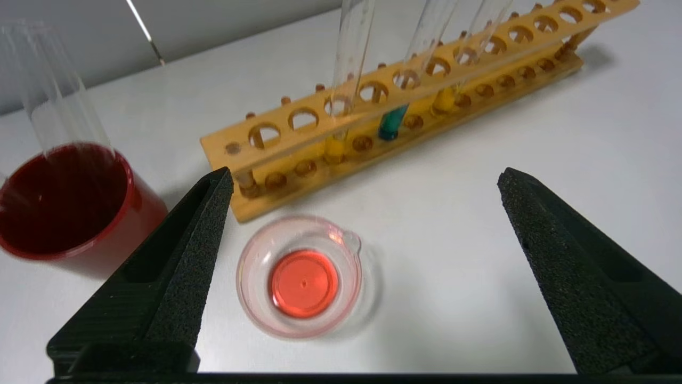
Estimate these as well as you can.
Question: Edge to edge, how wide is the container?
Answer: About 4.0 inches.

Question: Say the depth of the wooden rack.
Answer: About 10.6 inches.

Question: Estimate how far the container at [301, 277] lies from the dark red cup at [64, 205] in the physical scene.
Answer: About 7.2 inches.

